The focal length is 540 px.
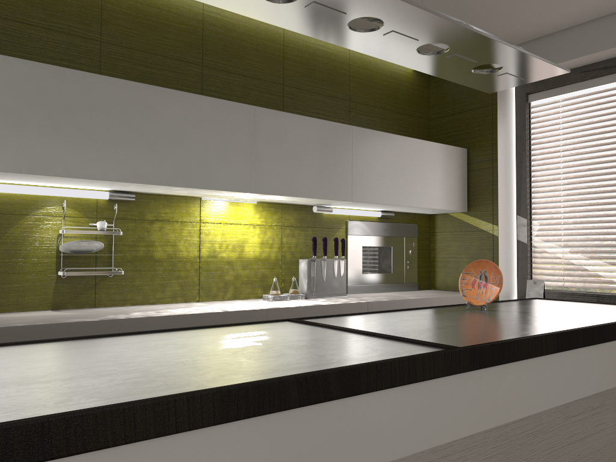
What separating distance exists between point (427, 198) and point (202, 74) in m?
1.56

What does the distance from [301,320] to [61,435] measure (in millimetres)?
1032

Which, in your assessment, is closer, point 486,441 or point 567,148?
point 486,441

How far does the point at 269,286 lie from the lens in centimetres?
305

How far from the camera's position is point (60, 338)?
50.4 inches

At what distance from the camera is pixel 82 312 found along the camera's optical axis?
90.0 inches

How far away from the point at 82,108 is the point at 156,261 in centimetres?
83

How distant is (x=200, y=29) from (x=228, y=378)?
93.1 inches

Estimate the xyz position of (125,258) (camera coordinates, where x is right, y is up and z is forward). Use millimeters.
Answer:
(-870, -131, 2554)

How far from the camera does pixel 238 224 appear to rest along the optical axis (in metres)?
2.94

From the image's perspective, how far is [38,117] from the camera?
2036 millimetres

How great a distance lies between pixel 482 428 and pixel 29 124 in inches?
73.0

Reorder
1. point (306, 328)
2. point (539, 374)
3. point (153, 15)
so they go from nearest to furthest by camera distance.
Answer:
point (539, 374) → point (306, 328) → point (153, 15)

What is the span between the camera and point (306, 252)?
3.21m

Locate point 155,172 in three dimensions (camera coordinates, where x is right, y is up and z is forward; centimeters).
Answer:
(-66, 25, 231)

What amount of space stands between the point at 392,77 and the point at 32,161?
8.14 ft

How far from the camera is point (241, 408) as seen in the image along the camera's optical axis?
0.84 m

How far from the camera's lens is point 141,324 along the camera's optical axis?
212 cm

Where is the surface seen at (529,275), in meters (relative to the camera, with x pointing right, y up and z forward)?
(1.43, -0.29, 3.47)

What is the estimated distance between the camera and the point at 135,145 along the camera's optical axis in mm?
2259

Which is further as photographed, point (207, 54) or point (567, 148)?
point (567, 148)

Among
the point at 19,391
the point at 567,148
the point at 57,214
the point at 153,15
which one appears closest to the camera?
the point at 19,391

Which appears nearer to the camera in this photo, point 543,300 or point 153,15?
point 543,300
